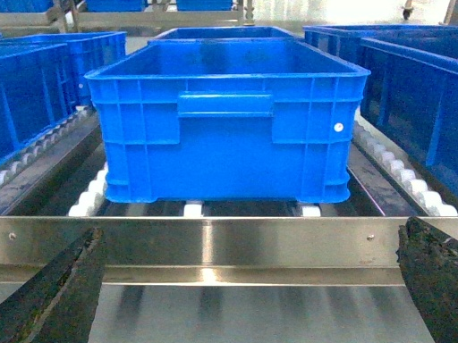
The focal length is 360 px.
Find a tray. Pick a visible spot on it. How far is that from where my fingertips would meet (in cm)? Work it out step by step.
Where the fingertips would meet: pixel (239, 246), depth ≈ 10.1 cm
Tray: pixel (225, 120), depth ≈ 40.2 cm
Ahead = object depth - fingertip depth = 40.2 - 10.1 = 30.1 cm
Right of the fingertips ≈ 1.1 cm
Down from the fingertips ≈ -7.6 cm
Straight-line distance = sqrt(ahead^2 + right^2 + down^2) = sqrt(30.1^2 + 1.1^2 + (-7.6)^2) = 31.1 cm
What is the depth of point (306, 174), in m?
0.430
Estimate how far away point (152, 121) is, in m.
0.409
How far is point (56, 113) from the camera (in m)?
0.787
